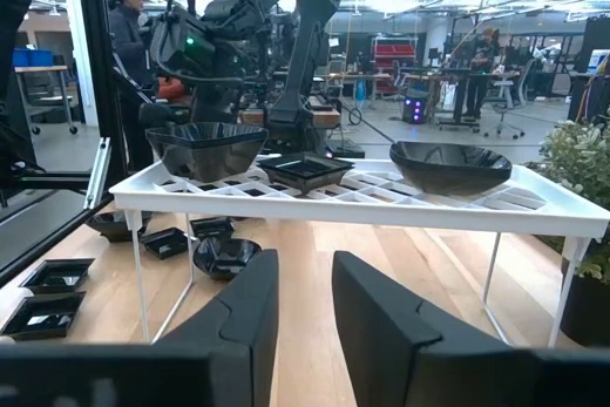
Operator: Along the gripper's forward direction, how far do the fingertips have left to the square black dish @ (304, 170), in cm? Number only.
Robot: 21.1
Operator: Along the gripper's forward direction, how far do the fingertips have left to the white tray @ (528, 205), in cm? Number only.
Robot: 15.8
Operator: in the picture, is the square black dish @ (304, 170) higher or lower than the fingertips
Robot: Higher
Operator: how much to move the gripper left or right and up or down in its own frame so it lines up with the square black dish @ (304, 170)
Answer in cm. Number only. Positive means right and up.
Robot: 1.6, -2.3
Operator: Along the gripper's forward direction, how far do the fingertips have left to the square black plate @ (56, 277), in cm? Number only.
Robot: 29.1
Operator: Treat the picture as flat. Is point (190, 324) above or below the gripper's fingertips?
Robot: Below
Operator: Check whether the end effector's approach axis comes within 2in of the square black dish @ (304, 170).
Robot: Yes
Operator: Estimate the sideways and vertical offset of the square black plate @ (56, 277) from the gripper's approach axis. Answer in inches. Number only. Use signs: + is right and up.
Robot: -10.4, -6.7
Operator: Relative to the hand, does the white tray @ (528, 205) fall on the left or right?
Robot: right
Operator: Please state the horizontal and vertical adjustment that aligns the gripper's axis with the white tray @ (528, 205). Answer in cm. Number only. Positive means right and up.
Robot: 17.2, -3.5
